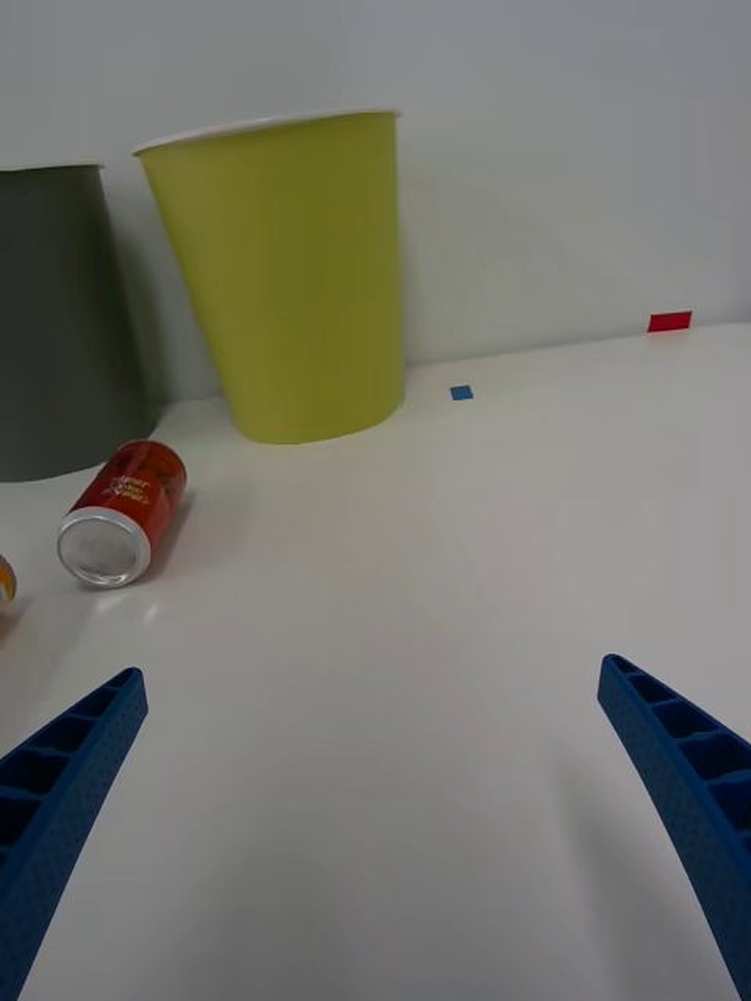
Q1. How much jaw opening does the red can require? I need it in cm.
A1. ~5.3 cm

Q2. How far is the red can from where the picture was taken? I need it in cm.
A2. ~33.8 cm

